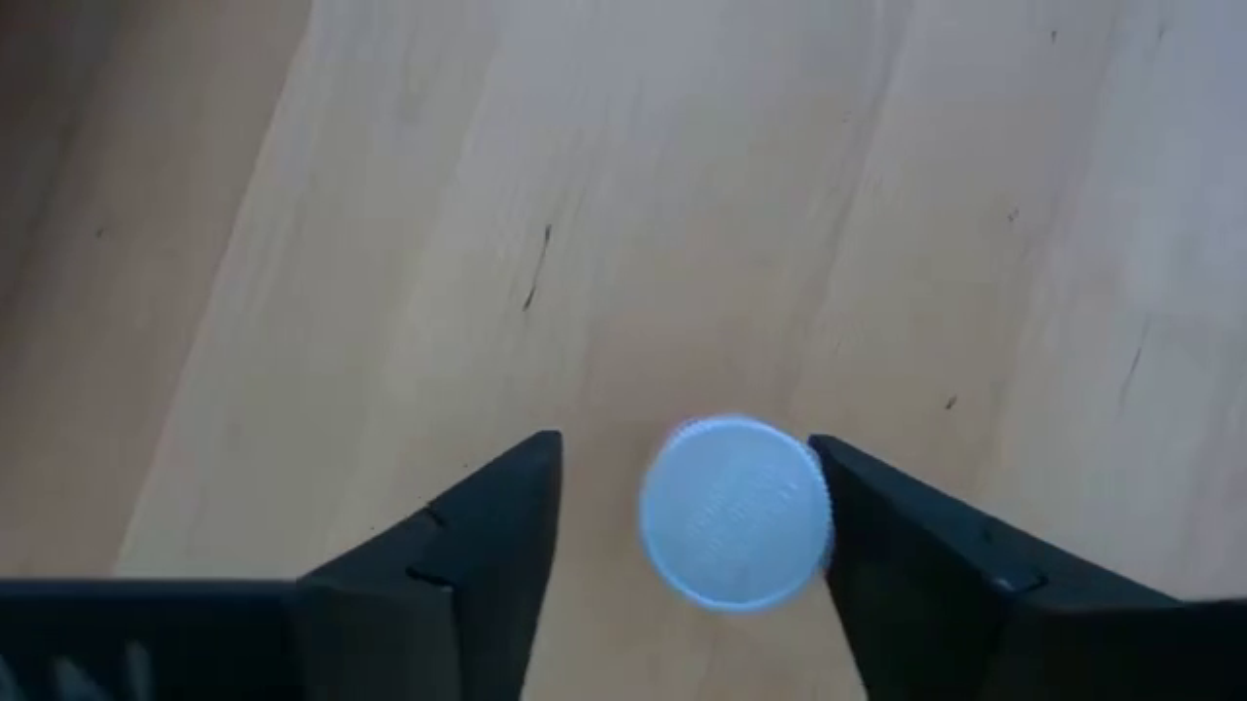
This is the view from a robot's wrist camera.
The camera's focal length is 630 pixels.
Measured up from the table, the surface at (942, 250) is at 0 centimeters.
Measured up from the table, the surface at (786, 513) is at 6 centimeters.
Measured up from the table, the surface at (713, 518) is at 6 centimeters.
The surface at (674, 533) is 6 centimeters above the table.
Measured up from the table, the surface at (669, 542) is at 6 centimeters.
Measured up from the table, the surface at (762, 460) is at 6 centimeters.
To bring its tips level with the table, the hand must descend 4 centimeters.
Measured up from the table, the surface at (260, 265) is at 0 centimeters.
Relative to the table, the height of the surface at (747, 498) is 6 centimeters.
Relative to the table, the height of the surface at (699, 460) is 6 centimeters.
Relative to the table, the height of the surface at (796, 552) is 6 centimeters.
